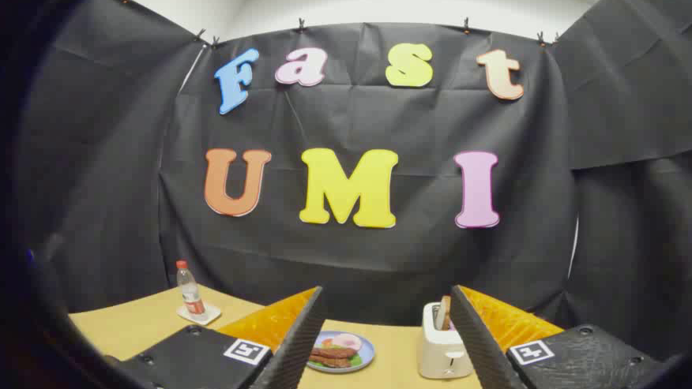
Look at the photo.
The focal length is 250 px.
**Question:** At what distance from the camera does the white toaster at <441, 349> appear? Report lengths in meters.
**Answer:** 0.365 meters

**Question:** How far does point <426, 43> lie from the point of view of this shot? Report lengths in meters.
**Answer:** 0.865 meters

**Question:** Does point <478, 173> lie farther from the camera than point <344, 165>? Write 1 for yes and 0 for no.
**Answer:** 0

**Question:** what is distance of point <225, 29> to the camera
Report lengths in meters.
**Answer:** 1.340 meters

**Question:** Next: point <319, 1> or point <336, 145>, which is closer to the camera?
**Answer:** Point <336, 145>

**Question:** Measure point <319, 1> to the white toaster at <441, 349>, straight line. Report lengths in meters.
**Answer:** 1.913 meters

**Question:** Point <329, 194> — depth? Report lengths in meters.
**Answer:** 0.921 meters

